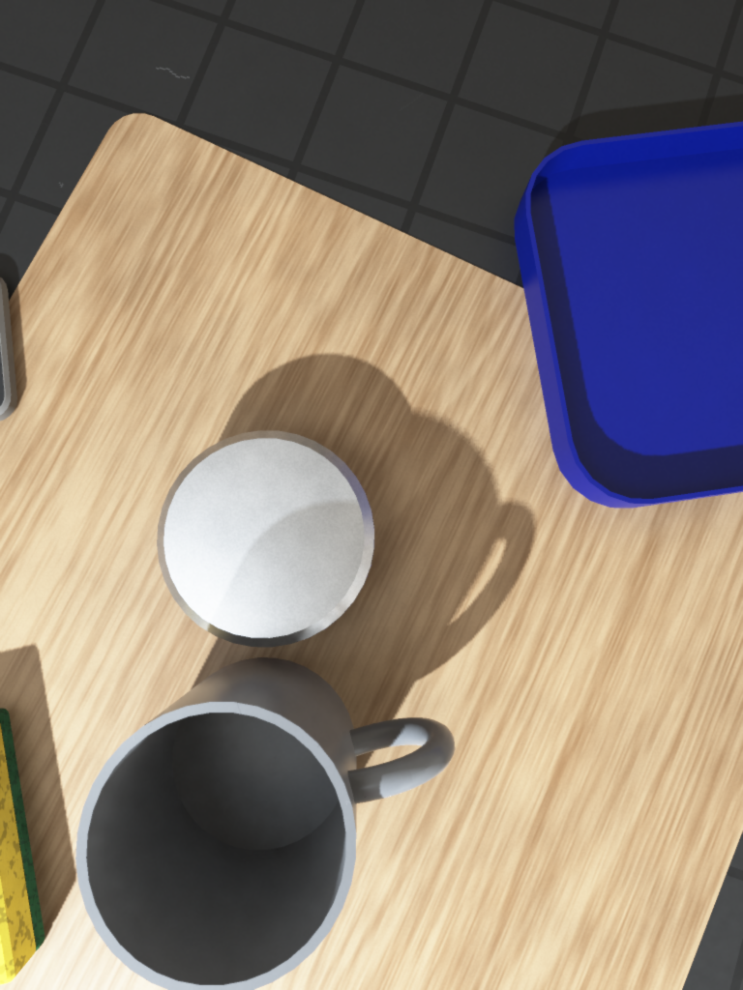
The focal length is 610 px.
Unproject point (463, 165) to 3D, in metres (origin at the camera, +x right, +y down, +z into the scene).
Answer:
(0.044, -0.158, 0.291)

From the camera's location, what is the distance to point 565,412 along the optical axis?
0.26 meters

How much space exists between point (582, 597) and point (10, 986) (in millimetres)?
286

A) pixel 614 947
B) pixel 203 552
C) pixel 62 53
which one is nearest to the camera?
pixel 203 552

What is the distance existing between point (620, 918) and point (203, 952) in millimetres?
175

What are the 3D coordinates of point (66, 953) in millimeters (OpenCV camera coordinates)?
(-125, 187, 247)

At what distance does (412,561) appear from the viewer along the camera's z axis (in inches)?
10.56

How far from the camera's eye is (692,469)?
27.3cm

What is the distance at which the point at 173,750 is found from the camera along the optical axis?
0.25 metres

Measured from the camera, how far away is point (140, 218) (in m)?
0.28

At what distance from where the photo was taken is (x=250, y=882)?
22.4cm

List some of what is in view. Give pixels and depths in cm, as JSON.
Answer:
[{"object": "mug", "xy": [237, 825], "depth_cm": 25.0}]

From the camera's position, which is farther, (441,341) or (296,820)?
(441,341)

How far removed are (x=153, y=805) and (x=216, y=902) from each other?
0.04 meters

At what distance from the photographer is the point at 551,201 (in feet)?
0.94

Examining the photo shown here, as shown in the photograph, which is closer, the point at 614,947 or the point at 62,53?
the point at 614,947

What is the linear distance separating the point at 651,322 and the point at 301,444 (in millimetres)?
173

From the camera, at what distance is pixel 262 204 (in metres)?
0.29
